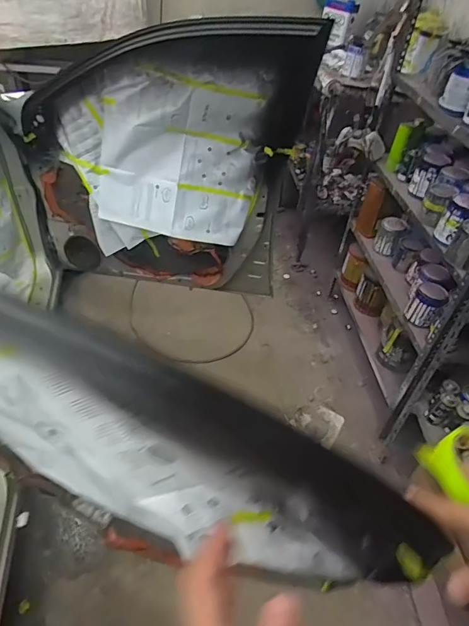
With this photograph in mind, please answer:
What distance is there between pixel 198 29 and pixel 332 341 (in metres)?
1.474

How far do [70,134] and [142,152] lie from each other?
249mm

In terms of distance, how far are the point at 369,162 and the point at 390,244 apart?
0.337m

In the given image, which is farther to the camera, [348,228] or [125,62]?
[348,228]

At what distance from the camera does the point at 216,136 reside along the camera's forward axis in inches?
53.65

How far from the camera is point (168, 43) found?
1.136 m

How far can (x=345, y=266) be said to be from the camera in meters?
2.010

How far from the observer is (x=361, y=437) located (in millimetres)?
1739

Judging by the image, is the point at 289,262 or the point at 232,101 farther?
the point at 289,262

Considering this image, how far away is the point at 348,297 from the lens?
2017 millimetres

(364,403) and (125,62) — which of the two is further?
(364,403)

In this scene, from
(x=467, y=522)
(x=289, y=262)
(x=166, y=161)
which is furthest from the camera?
(x=289, y=262)

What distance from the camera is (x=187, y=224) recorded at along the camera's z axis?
1.530 meters

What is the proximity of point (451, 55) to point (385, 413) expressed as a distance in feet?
4.238

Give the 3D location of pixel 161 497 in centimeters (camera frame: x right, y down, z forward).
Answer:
(-10.3, 26.0, 58.2)

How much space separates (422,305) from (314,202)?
954 millimetres

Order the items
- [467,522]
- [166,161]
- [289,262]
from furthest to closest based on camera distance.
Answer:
[289,262] → [166,161] → [467,522]

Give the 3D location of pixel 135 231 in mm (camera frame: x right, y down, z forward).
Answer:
(-381, -315, 1598)

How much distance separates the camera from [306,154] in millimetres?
2355

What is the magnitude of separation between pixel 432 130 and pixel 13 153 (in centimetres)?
153.9

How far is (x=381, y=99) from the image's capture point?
1506mm

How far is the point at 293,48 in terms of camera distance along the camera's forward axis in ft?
3.625

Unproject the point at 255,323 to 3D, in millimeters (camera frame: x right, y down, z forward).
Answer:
(112, 55, 2186)
